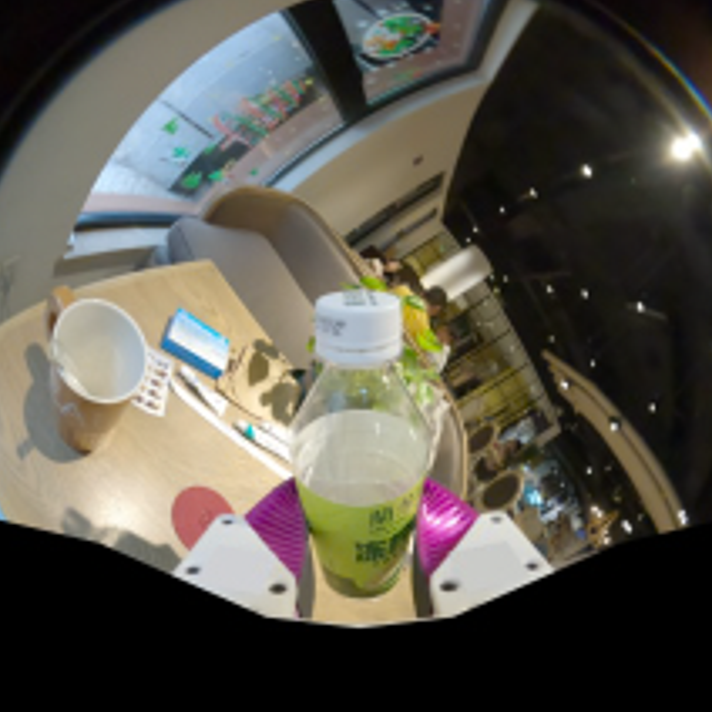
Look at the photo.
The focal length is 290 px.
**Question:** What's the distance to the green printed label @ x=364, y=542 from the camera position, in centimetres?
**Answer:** 9.6 cm

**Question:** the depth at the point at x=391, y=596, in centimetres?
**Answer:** 41.2 cm

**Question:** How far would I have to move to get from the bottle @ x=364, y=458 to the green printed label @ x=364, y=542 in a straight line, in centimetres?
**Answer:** 4.0 cm

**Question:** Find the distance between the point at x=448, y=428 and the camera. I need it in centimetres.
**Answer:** 160.5 cm

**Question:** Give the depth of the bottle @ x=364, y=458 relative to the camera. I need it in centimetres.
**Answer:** 8.7 cm

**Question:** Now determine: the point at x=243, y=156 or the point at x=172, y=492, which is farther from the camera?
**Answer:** The point at x=243, y=156

